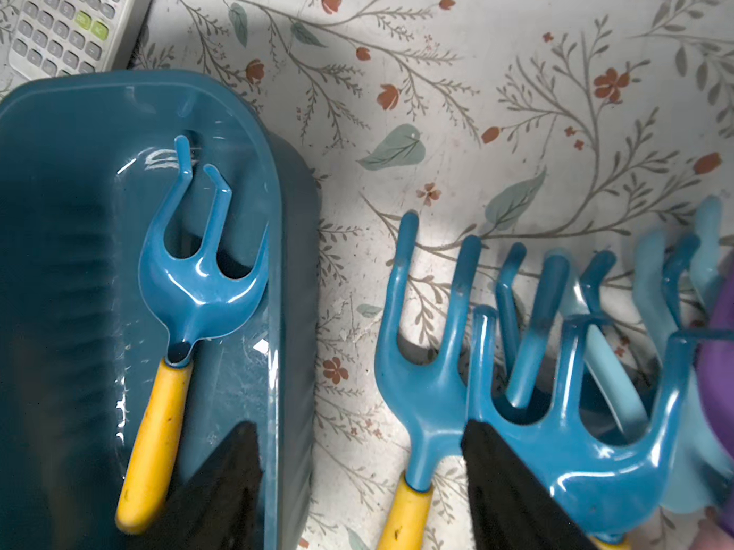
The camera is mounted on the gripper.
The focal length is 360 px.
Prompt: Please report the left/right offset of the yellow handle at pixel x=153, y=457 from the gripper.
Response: Left by 4.8 in

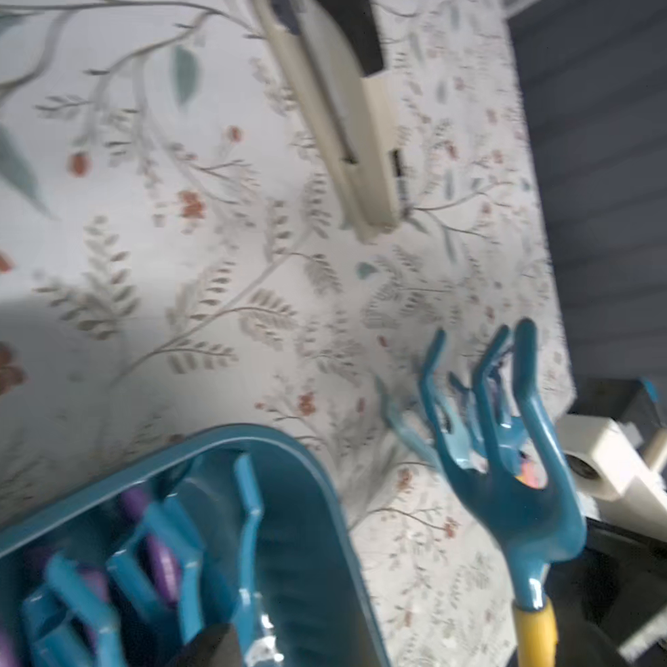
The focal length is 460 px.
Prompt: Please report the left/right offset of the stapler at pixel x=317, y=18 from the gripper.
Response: Left by 1.5 in

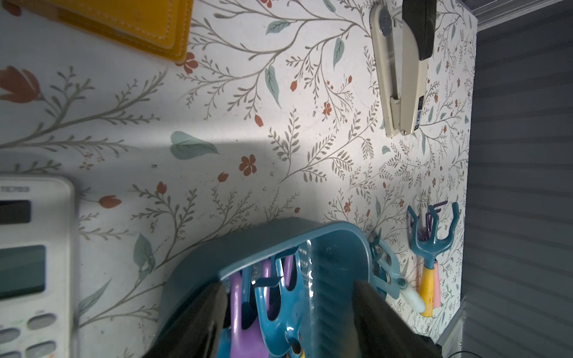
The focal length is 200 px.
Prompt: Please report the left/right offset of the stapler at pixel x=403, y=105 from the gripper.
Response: Right by 5.9 in

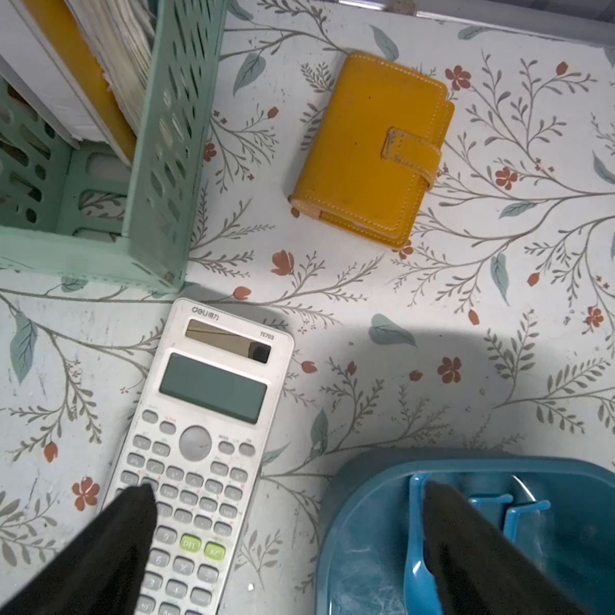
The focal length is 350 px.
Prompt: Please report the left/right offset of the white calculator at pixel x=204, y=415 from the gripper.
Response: Left by 1.8 in

